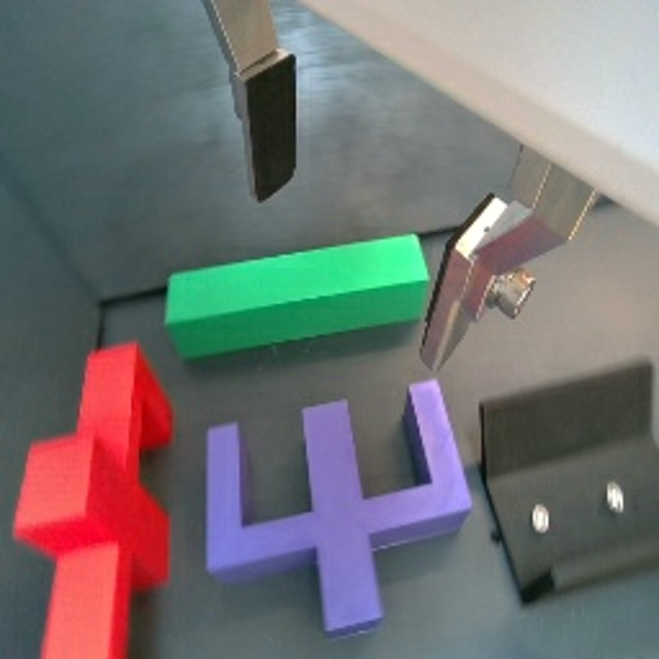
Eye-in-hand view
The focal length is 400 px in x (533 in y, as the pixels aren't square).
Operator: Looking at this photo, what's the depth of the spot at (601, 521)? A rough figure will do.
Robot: 25 centimetres, roughly.
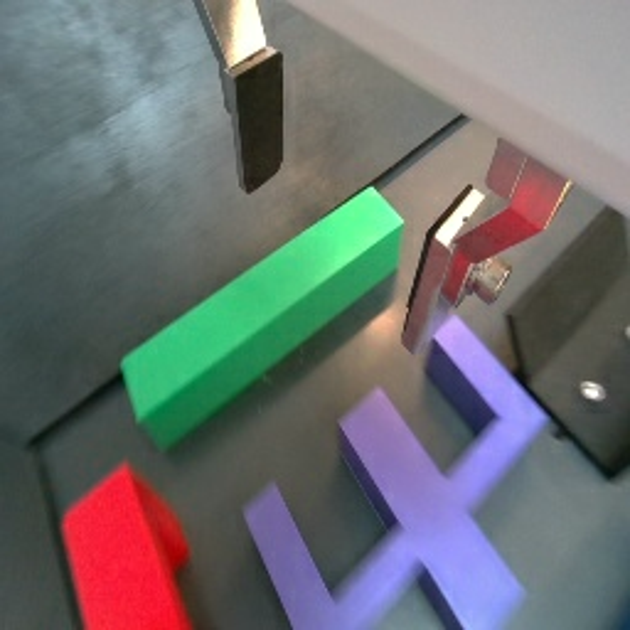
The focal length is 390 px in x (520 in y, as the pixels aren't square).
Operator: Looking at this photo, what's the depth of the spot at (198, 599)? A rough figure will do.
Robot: 21 centimetres, roughly.
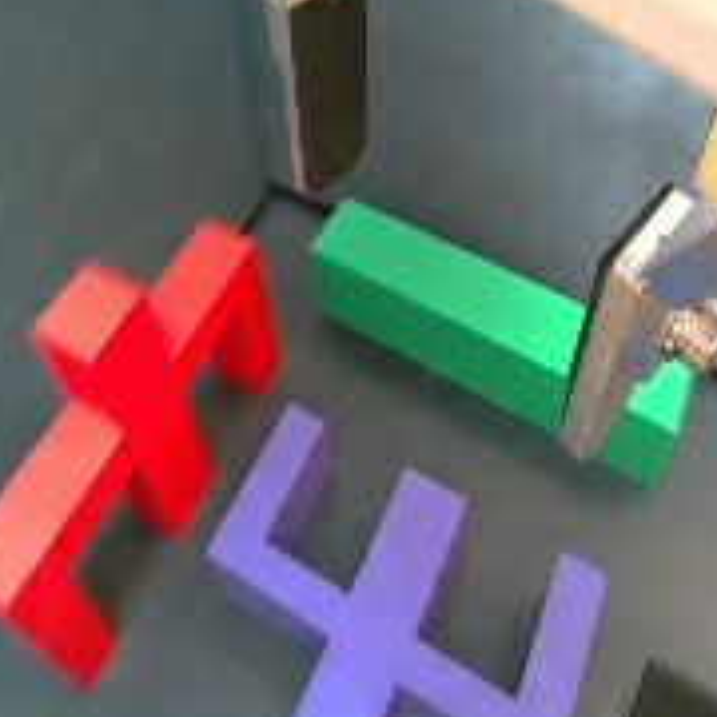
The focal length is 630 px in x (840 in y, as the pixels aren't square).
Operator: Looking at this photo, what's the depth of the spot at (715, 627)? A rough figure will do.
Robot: 26 centimetres, roughly.
